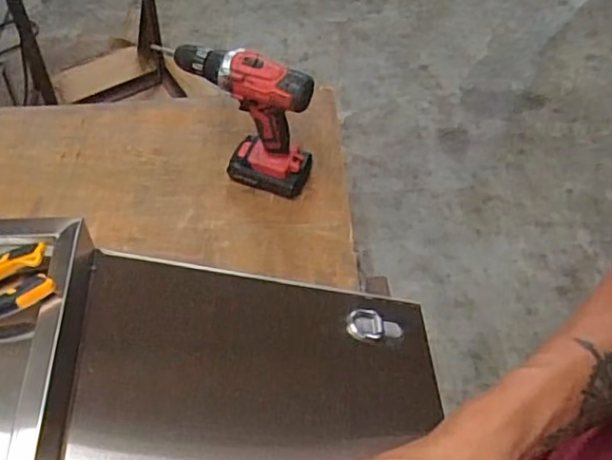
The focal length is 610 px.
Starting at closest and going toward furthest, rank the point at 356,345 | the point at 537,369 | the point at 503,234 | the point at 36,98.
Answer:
the point at 537,369 < the point at 356,345 < the point at 503,234 < the point at 36,98

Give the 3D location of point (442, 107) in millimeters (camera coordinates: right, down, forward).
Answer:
(458, -422, 2130)

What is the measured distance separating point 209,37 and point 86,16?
631mm

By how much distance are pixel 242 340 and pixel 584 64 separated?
7.025 feet

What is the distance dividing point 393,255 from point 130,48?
1.346 m

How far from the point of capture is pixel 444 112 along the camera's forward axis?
83.59 inches

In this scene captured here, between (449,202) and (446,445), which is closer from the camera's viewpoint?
(446,445)

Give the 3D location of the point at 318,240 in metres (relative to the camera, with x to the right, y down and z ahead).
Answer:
(0.015, 0.013, 0.841)

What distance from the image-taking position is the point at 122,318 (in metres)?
0.552

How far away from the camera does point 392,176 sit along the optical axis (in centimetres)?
196.7

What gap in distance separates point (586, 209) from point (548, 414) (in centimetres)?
176.3

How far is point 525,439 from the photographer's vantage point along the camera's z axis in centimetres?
35.7

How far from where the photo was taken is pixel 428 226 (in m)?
1.839

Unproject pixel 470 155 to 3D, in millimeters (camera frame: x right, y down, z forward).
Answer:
(520, -245, 2025)

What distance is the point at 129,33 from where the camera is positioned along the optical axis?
103.31 inches

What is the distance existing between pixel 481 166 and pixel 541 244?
0.980ft

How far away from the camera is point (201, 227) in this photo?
2.771ft

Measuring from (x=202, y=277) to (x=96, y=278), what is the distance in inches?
3.95

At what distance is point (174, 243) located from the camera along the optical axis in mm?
826

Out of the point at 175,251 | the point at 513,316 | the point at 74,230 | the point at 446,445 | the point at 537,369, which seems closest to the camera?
the point at 446,445

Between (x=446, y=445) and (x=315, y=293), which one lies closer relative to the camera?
(x=446, y=445)

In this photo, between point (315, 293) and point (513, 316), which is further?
point (513, 316)

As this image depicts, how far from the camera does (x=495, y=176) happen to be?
1989 mm
